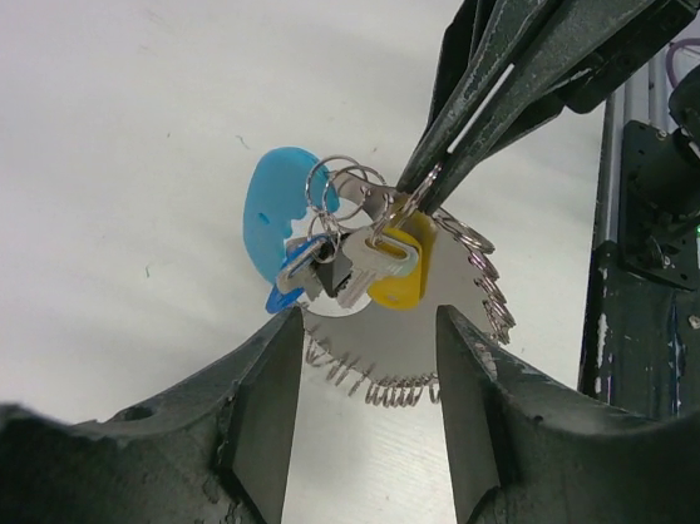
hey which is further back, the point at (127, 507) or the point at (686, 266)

point at (686, 266)

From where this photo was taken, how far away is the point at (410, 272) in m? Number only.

0.161

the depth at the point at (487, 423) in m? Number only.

0.078

